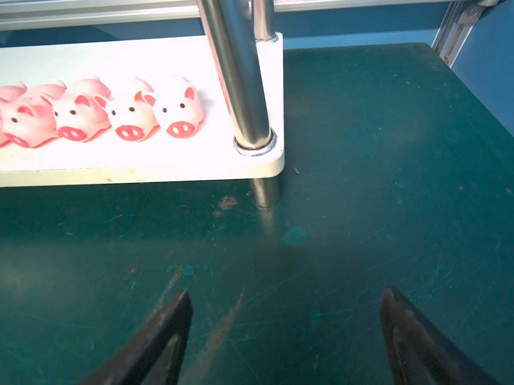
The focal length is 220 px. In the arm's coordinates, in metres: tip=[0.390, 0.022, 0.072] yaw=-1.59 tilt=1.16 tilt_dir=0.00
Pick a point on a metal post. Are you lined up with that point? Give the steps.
Metal post: pixel (228, 34)
Going straight down, the gripper lands at: (281, 325)
Gap right in the picture: about -0.019 m
Gap up in the picture: about 0.087 m
Picture right, in the arm's axes = (cos(yaw), sin(yaw)) = (cos(-1.59), sin(-1.59)) = (-0.019, -1.000)
Picture up, in the arm's axes = (-sin(yaw), cos(yaw)) = (1.000, -0.019)
Move = gap right * picture right + gap up * picture up = -0.019 * (-0.019, -1.000) + 0.087 * (1.000, -0.019) = (0.087, 0.017) m
New position = tip + move = (0.390, 0.022) + (0.087, 0.017) = (0.477, 0.039) m
Length of the move = sqrt(0.087^2 + 0.017^2) = 0.089 m
Lined up (within 0.02 m)? 0.089 >= 0.02, so no
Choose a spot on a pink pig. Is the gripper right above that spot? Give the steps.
Pink pig: pixel (130, 113)
Going straight down, the gripper lands at: (281, 325)
Gap right in the picture: about -0.097 m
Gap up in the picture: about 0.104 m
Picture right, in the arm's axes = (cos(yaw), sin(yaw)) = (cos(-1.59), sin(-1.59)) = (-0.019, -1.000)
Picture up, in the arm's axes = (-sin(yaw), cos(yaw)) = (1.000, -0.019)
Move = gap right * picture right + gap up * picture up = -0.097 * (-0.019, -1.000) + 0.104 * (1.000, -0.019) = (0.106, 0.095) m
New position = tip + move = (0.390, 0.022) + (0.106, 0.095) = (0.496, 0.117) m
Length of the move = sqrt(0.106^2 + 0.095^2) = 0.142 m
Lined up (within 0.02 m)? 0.142 >= 0.02, so no
